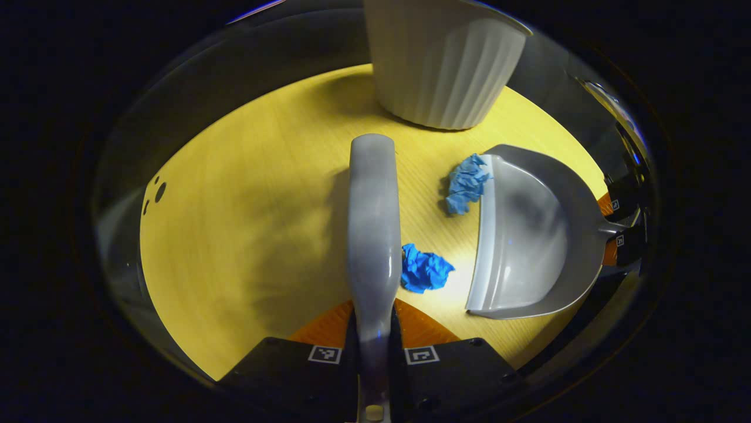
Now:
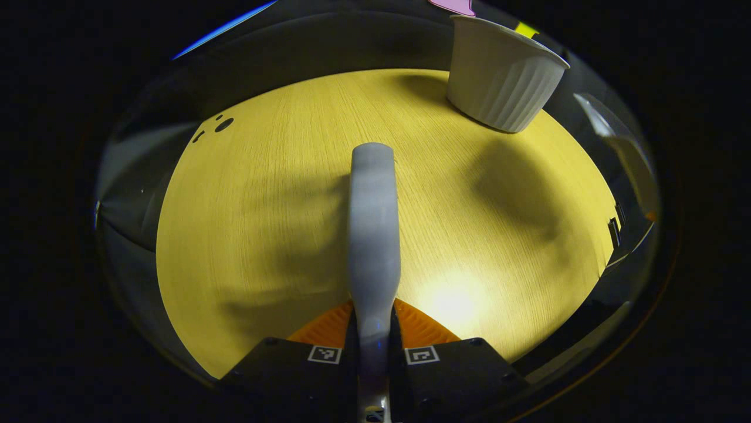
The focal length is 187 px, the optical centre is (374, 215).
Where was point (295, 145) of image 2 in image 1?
[215, 223]
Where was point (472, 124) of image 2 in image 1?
[413, 130]
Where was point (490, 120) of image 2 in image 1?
[434, 120]
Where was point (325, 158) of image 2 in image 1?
[242, 238]
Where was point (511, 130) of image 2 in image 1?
[467, 126]
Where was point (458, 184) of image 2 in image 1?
hidden
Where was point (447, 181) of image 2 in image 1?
hidden
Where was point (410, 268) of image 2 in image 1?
hidden
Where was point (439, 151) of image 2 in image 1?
hidden
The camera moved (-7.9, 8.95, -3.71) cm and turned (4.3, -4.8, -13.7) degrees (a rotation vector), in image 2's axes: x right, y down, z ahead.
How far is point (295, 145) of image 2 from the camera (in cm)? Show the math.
Same point in image 1: (215, 223)
Lens distortion: too large to triangulate
Depth by eye ≈ 23.4 cm
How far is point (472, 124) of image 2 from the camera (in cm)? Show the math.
Same point in image 1: (413, 130)
Lens distortion: too large to triangulate
Depth by eye ≈ 26.5 cm
